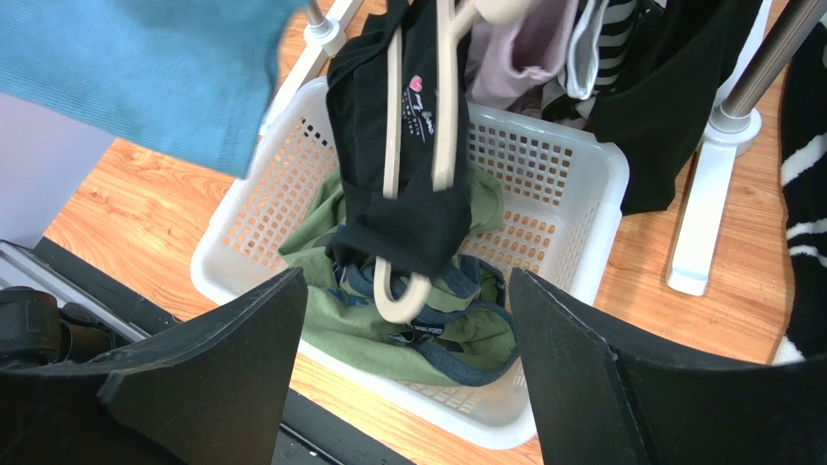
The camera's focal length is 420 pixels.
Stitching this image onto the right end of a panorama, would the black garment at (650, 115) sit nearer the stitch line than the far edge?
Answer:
no
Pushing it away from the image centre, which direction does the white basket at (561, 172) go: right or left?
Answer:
right
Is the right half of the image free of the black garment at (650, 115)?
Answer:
no
